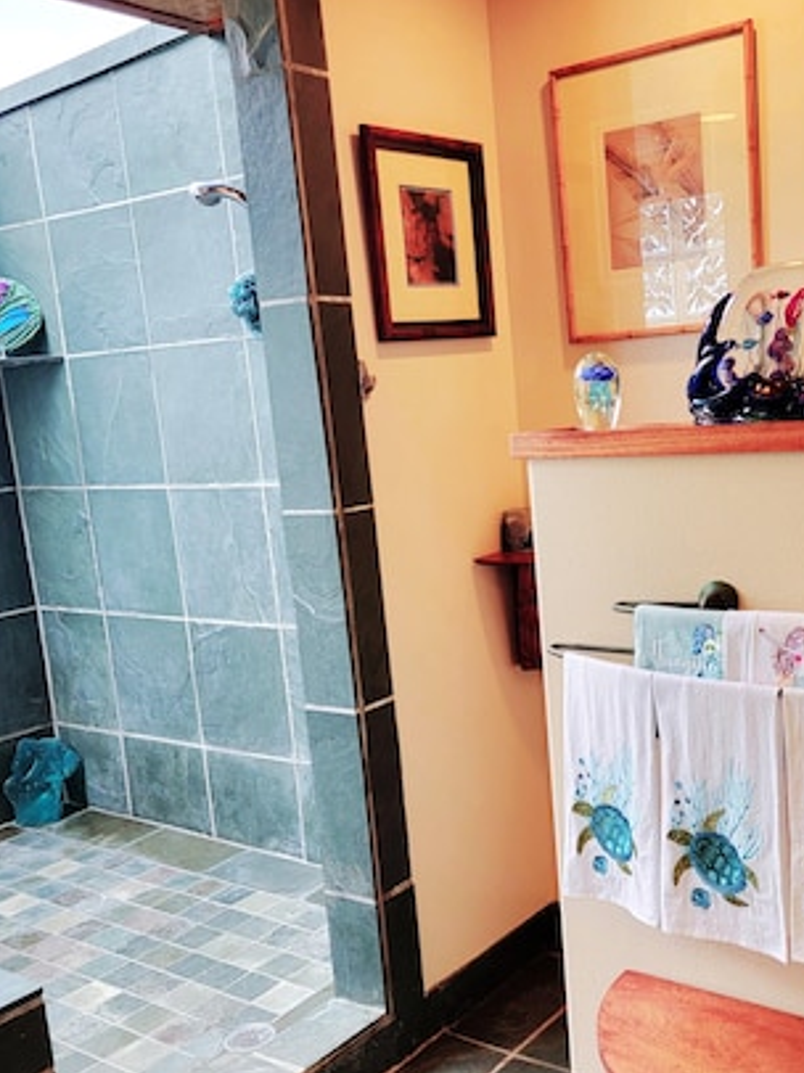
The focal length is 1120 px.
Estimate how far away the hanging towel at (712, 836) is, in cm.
143.5
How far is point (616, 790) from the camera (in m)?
1.542
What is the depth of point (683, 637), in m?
1.450
